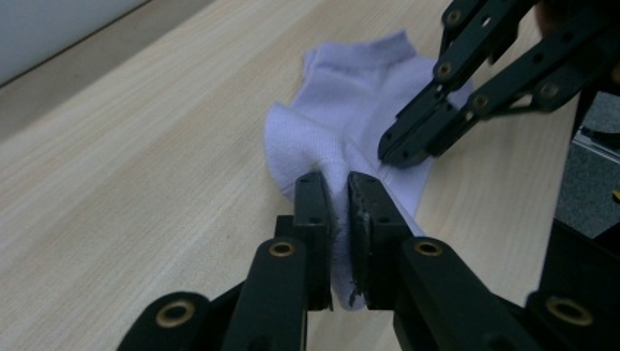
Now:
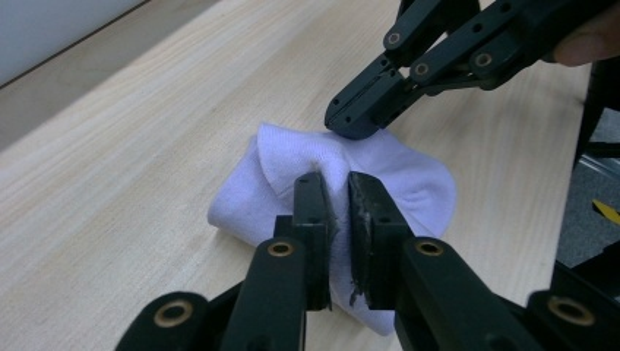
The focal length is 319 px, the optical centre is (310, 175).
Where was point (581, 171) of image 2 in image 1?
[599, 163]
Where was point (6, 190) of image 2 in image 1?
[87, 120]
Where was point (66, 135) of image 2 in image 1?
[129, 80]
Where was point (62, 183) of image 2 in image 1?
[129, 115]
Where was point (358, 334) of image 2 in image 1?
hidden
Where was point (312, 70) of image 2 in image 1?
[333, 31]
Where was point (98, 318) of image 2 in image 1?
[167, 214]
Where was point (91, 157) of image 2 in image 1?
[151, 96]
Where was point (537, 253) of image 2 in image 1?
[546, 177]
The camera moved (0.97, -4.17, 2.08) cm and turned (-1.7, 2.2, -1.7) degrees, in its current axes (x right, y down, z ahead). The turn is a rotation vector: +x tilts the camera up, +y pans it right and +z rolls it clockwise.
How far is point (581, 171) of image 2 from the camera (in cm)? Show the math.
Same point in image 1: (599, 163)
Lens distortion: small
Without the rotation = (599, 163) rotated by (1.7, -2.2, 1.7) degrees = (578, 162)
Disparity in y = 162 - 171 = -9 px, too small to triangulate
Depth ≈ 103.9 cm
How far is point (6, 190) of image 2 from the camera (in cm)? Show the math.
Same point in image 1: (87, 120)
Lens distortion: small
Without the rotation = (87, 120) rotated by (1.7, -2.2, 1.7) degrees = (69, 101)
Disparity in y = 101 - 190 = -89 px
Pixels from centre = 101 - 175 = -74 px
Depth = (focal length · move down - pixels from centre · move ahead) / disparity = (319 · (-4.17) - (-74) · 2.08) / (-89) = (-1330.23 - (-153.92)) / (-89) = -1176.31 / (-89) = 13.2 cm
